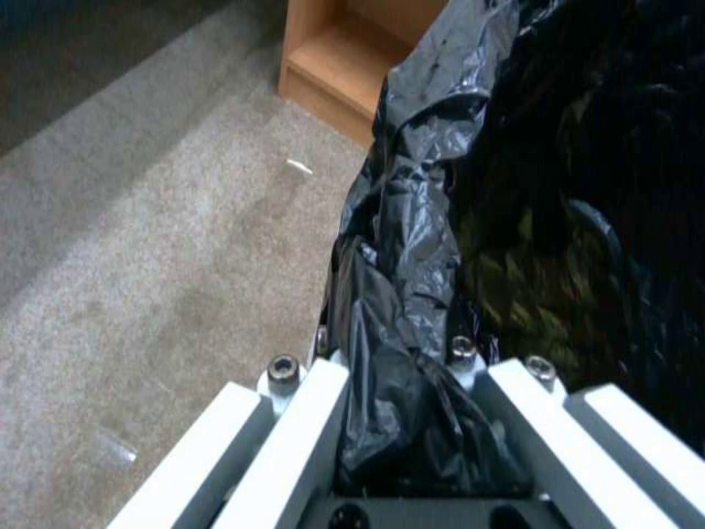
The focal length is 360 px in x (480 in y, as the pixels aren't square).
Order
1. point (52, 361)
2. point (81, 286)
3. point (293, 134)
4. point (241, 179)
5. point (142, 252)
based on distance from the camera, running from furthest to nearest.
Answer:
point (293, 134) > point (241, 179) > point (142, 252) > point (81, 286) > point (52, 361)

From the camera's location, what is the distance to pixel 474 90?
0.137 m

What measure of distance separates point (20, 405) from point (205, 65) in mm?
532

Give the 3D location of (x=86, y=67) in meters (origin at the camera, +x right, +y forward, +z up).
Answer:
(-0.453, 0.611, 0.252)

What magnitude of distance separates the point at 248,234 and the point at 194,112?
0.229 metres

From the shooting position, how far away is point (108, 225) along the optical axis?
1.574 feet

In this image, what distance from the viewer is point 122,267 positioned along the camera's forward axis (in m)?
0.457

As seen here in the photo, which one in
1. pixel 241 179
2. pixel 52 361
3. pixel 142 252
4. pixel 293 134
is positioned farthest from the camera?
pixel 293 134

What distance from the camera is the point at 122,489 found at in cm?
35.0

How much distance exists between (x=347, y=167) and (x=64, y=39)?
52.6cm

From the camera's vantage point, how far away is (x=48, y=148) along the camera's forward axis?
51.1 cm

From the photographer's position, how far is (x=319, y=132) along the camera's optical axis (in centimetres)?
70.7

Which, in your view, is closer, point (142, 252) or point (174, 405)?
point (174, 405)

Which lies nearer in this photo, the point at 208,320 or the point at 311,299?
the point at 208,320

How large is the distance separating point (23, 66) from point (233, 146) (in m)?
0.335

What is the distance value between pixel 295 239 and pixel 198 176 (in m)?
0.171

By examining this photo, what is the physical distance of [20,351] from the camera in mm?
380

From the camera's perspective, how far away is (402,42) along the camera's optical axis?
2.794 feet

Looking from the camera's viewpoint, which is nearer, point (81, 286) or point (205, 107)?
point (81, 286)

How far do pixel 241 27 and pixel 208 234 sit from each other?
469 mm

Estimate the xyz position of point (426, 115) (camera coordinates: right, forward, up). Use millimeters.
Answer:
(28, 133, 41)

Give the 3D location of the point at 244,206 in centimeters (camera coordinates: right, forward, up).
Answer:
(-16.6, 56.3, 6.6)

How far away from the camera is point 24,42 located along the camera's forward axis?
1.946 feet
